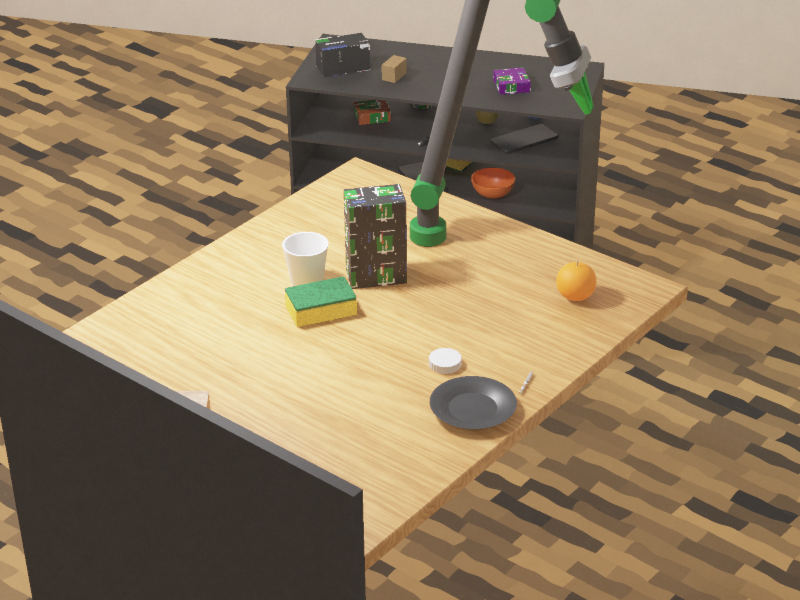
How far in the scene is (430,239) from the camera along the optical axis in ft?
10.25

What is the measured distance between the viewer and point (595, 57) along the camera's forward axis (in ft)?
18.60

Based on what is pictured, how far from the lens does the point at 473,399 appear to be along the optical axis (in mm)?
2742

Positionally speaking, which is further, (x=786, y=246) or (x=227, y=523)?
(x=786, y=246)

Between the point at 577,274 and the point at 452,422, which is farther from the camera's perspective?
the point at 577,274

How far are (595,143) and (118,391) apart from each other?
1.96m

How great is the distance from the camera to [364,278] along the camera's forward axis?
9.886 ft

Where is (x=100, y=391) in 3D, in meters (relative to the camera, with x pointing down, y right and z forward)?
(0.143, -0.467, 2.641)

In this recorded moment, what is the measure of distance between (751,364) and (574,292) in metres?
1.53

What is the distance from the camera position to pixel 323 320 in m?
2.93

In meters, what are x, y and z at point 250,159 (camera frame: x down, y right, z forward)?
(-0.437, -0.465, 5.263)

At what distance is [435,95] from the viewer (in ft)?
13.36

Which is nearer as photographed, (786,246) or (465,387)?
(465,387)

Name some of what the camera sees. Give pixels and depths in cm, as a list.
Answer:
- box [375,236]: 296.9 cm
- sponge [320,301]: 292.0 cm

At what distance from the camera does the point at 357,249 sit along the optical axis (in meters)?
2.98

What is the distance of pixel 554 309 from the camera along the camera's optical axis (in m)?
2.96

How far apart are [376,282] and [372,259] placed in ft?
0.16

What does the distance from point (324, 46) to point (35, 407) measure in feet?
5.29
